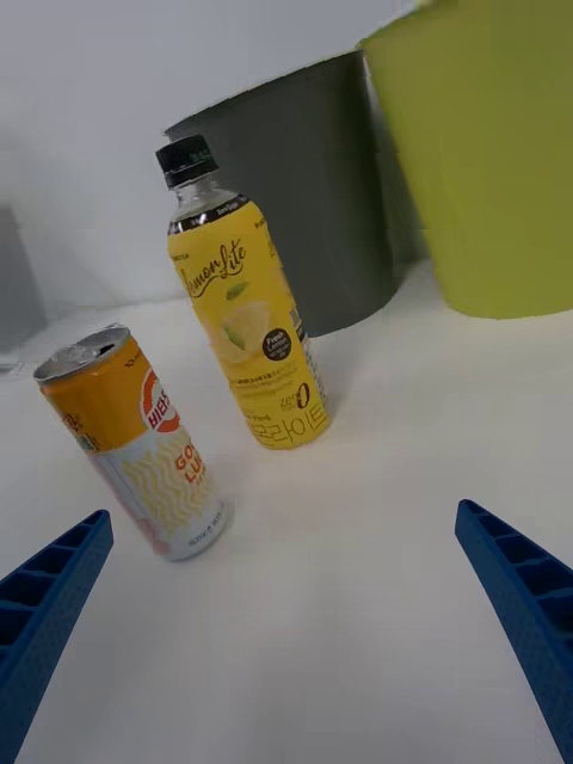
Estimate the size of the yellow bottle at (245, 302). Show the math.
Real span ≈ 20.3 cm
Edge pixels: (175, 143), (307, 441)
Span in the image = √((307 − 175)² + (441 − 143)²) = 326 px
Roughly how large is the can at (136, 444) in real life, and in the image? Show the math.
Real span ≈ 13.6 cm
Edge pixels: (75, 344), (201, 549)
Span in the image = √((201 − 75)² + (549 − 344)²) = 241 px
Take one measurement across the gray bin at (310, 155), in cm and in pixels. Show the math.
Real span ≈ 22.4 cm
Edge pixels: (261, 86), (355, 321)
Span in the image = √((355 − 261)² + (321 − 86)²) = 253 px
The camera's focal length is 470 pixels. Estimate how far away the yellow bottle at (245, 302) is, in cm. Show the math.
Distance from the camera = focal length × real span / span in the image = 470 × 20.3 / 326 = 29.3 cm
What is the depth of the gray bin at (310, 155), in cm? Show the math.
Distance from the camera = focal length × real span / span in the image = 470 × 22.4 / 253 = 41.6 cm
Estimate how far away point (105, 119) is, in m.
0.71
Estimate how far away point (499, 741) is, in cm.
15.6
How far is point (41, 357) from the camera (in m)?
0.81
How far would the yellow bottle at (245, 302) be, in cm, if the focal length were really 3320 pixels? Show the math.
Distance from the camera = focal length × real span / span in the image = 3320 × 20.3 / 326 = 206.7 cm
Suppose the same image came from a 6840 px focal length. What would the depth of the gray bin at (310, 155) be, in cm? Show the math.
Distance from the camera = focal length × real span / span in the image = 6840 × 22.4 / 253 = 605.6 cm
